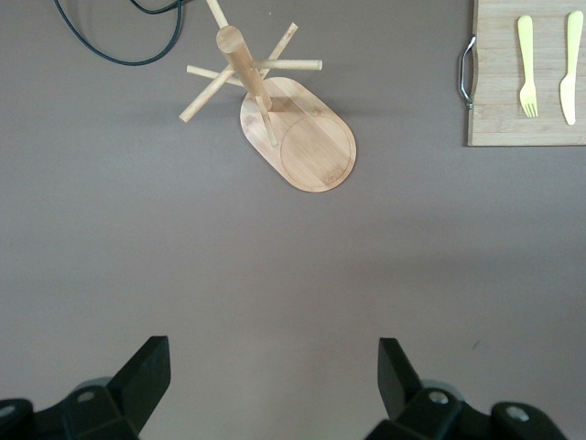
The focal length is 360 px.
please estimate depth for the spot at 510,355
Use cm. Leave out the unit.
64.5
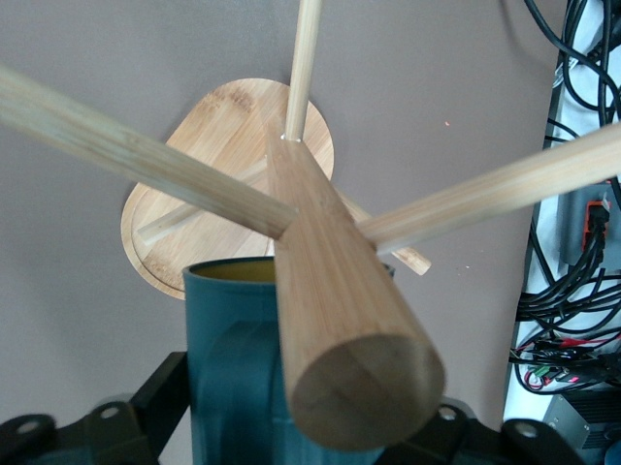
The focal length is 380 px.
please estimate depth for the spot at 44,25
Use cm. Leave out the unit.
26.6
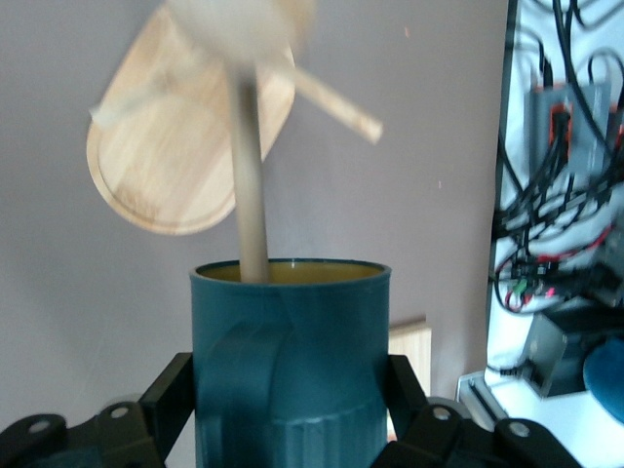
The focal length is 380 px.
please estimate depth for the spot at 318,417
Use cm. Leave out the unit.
11.5
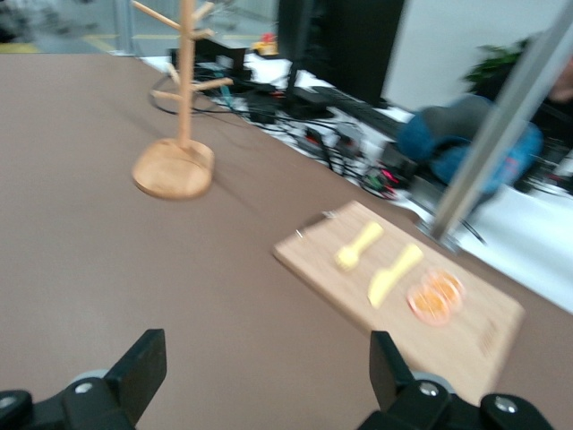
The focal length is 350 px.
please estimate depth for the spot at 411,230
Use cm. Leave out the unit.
67.3
